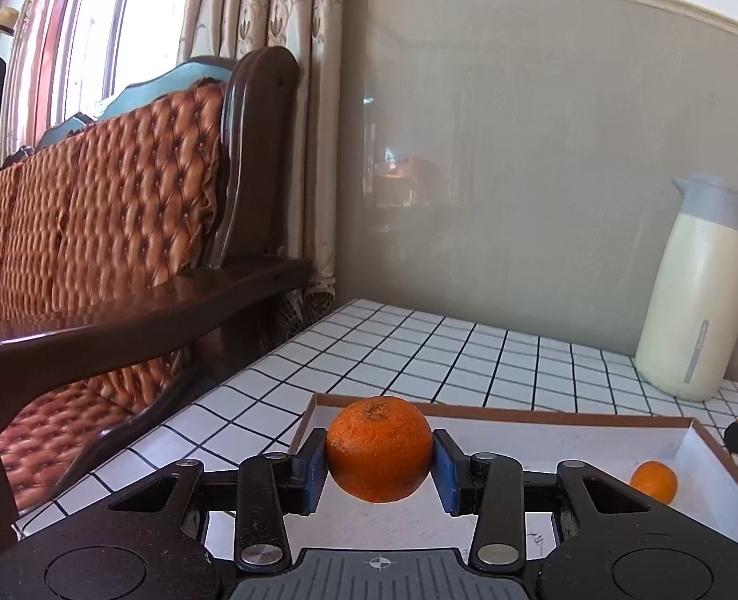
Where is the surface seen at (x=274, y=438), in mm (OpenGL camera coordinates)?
(-75, -108, -299)

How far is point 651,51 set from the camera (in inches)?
15.37

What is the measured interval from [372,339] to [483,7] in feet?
1.73

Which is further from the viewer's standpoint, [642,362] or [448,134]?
[448,134]

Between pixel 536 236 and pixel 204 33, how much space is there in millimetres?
671

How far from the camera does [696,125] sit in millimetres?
391

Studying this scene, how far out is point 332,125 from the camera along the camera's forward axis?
0.59 meters

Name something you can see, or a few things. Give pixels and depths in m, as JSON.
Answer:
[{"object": "small orange fruit", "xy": [653, 480], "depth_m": 0.210}, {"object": "wooden sofa", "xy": [111, 211], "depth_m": 0.586}, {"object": "shallow white box", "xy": [568, 433], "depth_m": 0.266}]

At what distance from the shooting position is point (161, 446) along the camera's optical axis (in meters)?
0.27

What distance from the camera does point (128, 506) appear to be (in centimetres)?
6.9

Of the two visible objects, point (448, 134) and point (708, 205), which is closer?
point (708, 205)

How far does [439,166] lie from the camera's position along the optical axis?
1.893 ft

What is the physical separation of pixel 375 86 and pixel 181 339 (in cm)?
47.2

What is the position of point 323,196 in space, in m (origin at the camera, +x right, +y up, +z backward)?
(-0.071, 0.163, -0.620)

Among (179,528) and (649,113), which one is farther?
(649,113)

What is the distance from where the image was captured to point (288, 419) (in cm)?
32.5

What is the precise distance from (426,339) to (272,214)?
0.29 m

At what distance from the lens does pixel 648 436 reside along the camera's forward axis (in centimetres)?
25.8
